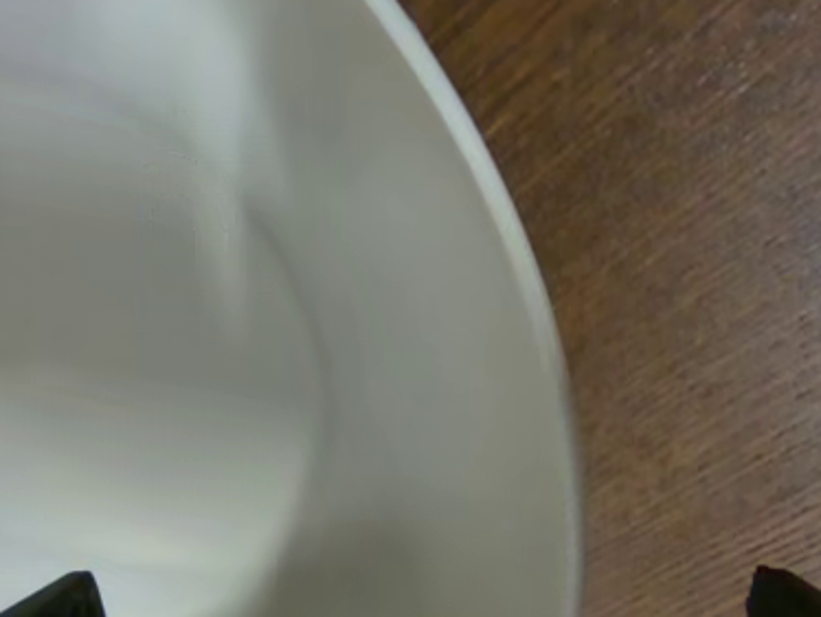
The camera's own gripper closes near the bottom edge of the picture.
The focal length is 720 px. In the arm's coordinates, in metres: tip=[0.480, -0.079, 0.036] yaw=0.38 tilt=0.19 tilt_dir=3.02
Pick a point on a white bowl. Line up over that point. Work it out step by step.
White bowl: pixel (137, 341)
Where the gripper would land: (445, 475)
Error right in the picture ≈ -0.060 m
Error up in the picture ≈ 0.021 m
Picture right, in the arm's axes = (cos(yaw), sin(yaw)) = (cos(0.38), sin(0.38)) = (0.929, 0.371)
Picture up, in the arm's axes = (-sin(yaw), cos(yaw)) = (-0.371, 0.929)
Move = error right × picture right + error up × picture up = -0.060 × (0.929, 0.371) + 0.021 × (-0.371, 0.929) = (-0.064, -0.003) m
New position = tip + move = (0.480, -0.079) + (-0.064, -0.003) = (0.416, -0.082) m
Length of the move = √((-0.064)² + (-0.003)²) = 0.064 m
Lined up before the move (within 0.02 m)? 0.064 ≥ 0.02, so no
